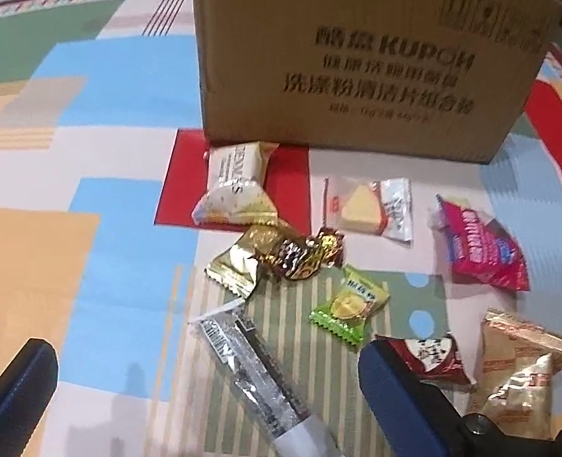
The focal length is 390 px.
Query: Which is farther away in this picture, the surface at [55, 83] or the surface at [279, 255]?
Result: the surface at [55, 83]
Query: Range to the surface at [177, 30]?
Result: 367 millimeters
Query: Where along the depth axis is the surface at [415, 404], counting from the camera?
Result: 81 millimeters
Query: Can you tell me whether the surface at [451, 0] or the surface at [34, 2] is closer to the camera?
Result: the surface at [451, 0]
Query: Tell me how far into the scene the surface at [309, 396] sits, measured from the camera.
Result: 181 millimeters
